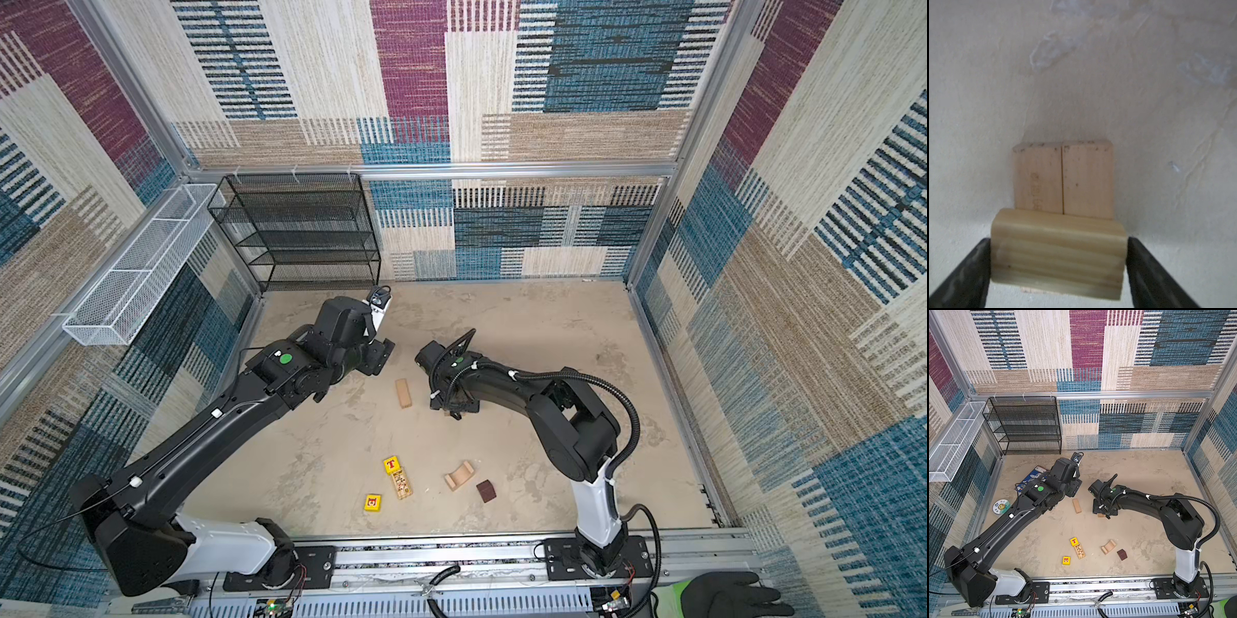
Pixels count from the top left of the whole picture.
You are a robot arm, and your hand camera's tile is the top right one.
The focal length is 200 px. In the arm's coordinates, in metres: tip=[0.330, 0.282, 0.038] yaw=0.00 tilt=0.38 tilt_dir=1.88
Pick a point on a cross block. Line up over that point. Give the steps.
Cross block: at (1057, 259)
Going straight down, the gripper lands at: (1057, 252)
Gap right in the picture ~ 0.001 m
Gap up in the picture ~ 0.002 m
Picture right, in the arm's axes = (cos(yaw), sin(yaw)) = (cos(0.00), sin(0.00)) = (1.000, 0.000)
Picture up, in the arm's axes = (-sin(yaw), cos(yaw)) = (0.000, 1.000)
Move = gap right * picture right + gap up * picture up = 0.001 * (1.000, 0.000) + 0.002 * (0.000, 1.000) = (0.001, 0.002) m
Target = tip + move = (0.330, 0.282) + (0.001, 0.002) = (0.331, 0.284) m
Length of the move = sqrt(0.001**2 + 0.002**2) = 0.002 m
Lined up before moving (within 0.02 m)? 0.002 < 0.02, so yes
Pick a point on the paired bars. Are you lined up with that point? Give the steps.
Paired bars: at (1063, 179)
Going straight down, the gripper lands at: (1057, 252)
Gap right in the picture ~ 0.002 m
Gap up in the picture ~ 0.031 m
Picture right, in the arm's axes = (cos(yaw), sin(yaw)) = (cos(0.00), sin(0.00)) = (1.000, 0.000)
Picture up, in the arm's axes = (-sin(yaw), cos(yaw)) = (0.000, 1.000)
Move = gap right * picture right + gap up * picture up = 0.002 * (1.000, 0.000) + 0.031 * (0.000, 1.000) = (0.002, 0.031) m
Target = tip + move = (0.330, 0.282) + (0.002, 0.031) = (0.332, 0.313) m
Length of the move = sqrt(0.002**2 + 0.031**2) = 0.031 m
Lined up (within 0.02 m)? 0.031 >= 0.02, so no
